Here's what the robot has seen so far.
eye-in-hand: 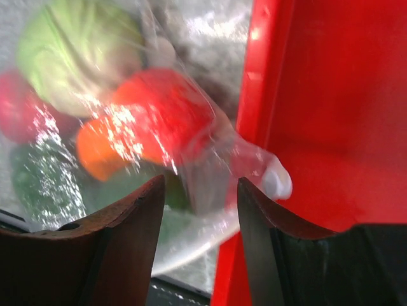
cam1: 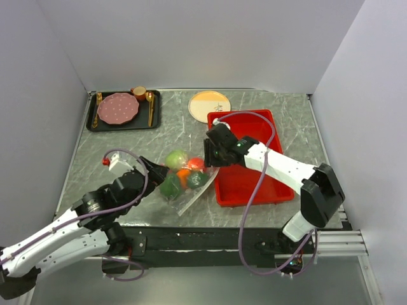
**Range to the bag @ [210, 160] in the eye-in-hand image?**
Roughly 16.2 centimetres.

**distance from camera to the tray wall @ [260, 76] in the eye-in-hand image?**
It's about 14.8 centimetres away.

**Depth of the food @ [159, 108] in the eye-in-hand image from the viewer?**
That's 16.2 centimetres.

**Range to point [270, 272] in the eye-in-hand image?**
It's 6.7 centimetres away.

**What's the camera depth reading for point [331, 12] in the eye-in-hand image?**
Depth: 18.9 centimetres.

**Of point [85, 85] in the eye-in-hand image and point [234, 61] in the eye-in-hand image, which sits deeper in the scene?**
Point [234, 61] in the eye-in-hand image is further away.

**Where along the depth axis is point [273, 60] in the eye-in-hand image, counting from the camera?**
Estimated at 15.1 centimetres.

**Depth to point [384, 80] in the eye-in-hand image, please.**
I'd say 19.3 centimetres.

